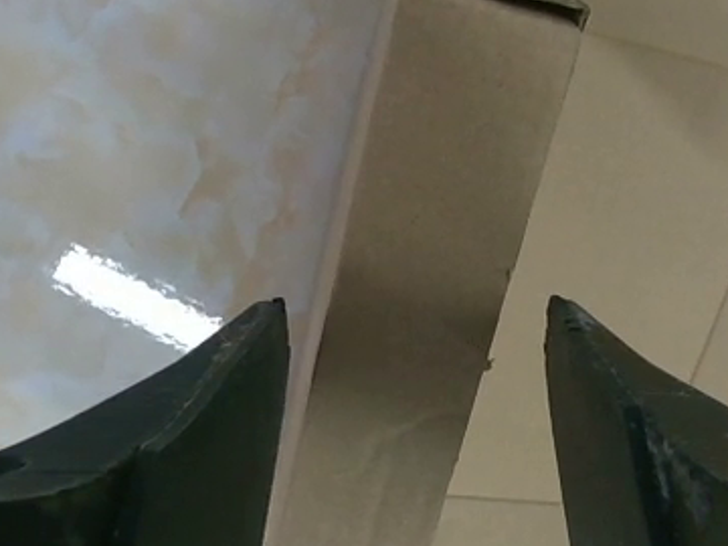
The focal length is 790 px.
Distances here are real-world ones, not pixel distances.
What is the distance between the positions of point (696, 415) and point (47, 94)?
215mm

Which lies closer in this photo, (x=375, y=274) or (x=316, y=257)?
(x=375, y=274)

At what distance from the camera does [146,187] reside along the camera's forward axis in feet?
0.85

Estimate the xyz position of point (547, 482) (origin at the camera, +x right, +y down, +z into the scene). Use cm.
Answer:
(7.7, 8.8, 33.5)

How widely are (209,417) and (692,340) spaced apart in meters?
0.27

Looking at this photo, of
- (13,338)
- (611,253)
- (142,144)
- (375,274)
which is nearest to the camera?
(375,274)

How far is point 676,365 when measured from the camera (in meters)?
0.32

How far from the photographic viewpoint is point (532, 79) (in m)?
0.12

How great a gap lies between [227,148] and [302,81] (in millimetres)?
33

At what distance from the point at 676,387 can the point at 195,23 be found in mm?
191

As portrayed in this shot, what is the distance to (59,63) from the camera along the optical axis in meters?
0.24

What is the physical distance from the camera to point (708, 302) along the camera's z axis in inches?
12.27

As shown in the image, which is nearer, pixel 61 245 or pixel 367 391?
pixel 367 391

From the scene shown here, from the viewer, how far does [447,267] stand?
0.14m

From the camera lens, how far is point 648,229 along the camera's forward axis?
0.29 meters

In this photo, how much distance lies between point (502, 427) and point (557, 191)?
10.0cm

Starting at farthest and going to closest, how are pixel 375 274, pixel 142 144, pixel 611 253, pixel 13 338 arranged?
pixel 611 253 > pixel 13 338 > pixel 142 144 > pixel 375 274

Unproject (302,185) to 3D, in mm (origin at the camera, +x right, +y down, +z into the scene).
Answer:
(-21, -30, 266)

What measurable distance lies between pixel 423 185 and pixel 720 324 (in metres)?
0.23

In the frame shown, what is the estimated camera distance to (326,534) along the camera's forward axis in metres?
0.16

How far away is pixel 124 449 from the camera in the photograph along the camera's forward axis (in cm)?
8.3

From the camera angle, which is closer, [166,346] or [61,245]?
[61,245]

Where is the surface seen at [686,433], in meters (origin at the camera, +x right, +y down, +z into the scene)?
(0.035, 0.017, 0.084)
